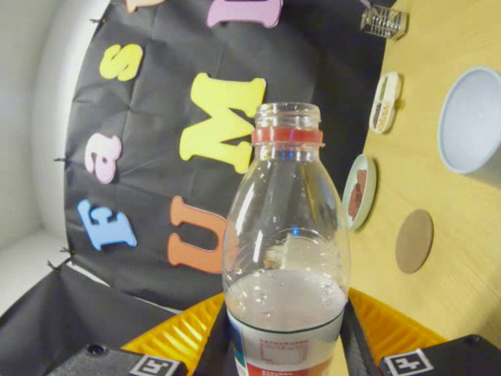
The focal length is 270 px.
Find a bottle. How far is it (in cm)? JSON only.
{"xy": [286, 256], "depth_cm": 9.7}
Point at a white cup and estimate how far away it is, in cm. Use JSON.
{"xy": [500, 107], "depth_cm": 12.8}
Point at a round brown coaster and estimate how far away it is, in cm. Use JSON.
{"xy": [415, 231], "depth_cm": 39.7}
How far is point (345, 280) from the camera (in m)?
0.11
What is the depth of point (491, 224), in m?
0.23
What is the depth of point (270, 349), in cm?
9.5
